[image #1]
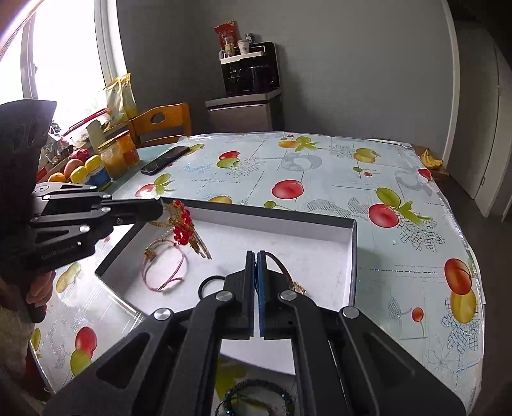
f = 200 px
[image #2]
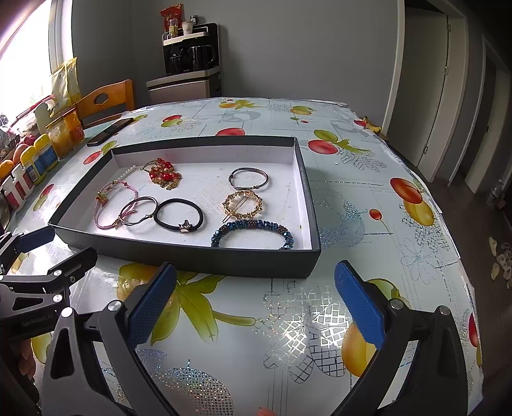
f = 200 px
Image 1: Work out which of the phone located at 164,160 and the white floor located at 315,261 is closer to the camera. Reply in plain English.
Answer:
Weighing the phone located at 164,160 against the white floor located at 315,261 for camera distance, the nearer is the white floor.
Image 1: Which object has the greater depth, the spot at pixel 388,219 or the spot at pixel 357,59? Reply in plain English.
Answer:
Looking at the spot at pixel 388,219 and the spot at pixel 357,59, the one further back is the spot at pixel 357,59.
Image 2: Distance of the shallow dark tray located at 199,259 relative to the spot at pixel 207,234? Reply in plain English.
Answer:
Taking depth into account, the spot at pixel 207,234 and the shallow dark tray located at 199,259 are 1.8 inches apart.
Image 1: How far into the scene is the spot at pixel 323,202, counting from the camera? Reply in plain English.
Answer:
The spot at pixel 323,202 appears at a camera distance of 11.5 inches.
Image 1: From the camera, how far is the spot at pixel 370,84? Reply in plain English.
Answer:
The depth of the spot at pixel 370,84 is 35.4 inches.
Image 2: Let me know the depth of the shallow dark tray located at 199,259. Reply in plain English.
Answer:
The depth at the shallow dark tray located at 199,259 is 5.3 inches.
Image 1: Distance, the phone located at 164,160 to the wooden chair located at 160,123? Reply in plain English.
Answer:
In the real scene, the phone located at 164,160 and the wooden chair located at 160,123 are separated by 15.1 inches, point to point.
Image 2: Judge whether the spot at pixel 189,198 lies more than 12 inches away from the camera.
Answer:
no
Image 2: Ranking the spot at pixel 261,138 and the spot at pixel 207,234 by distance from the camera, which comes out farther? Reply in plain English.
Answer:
Of the spot at pixel 261,138 and the spot at pixel 207,234, the more distant from the viewpoint is the spot at pixel 261,138.
